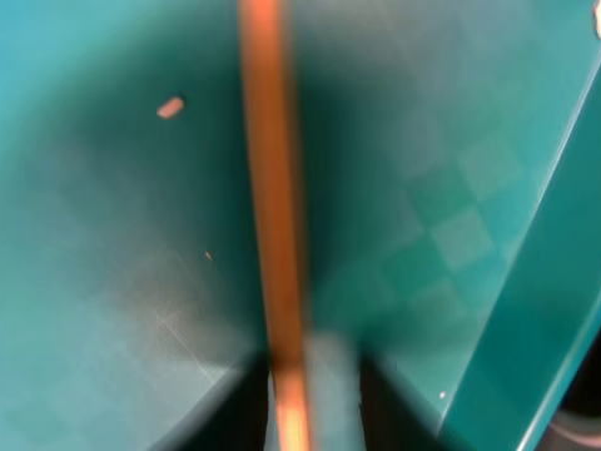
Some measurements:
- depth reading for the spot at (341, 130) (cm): 8.4
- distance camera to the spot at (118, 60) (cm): 7.8
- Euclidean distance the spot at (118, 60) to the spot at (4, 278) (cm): 5.5
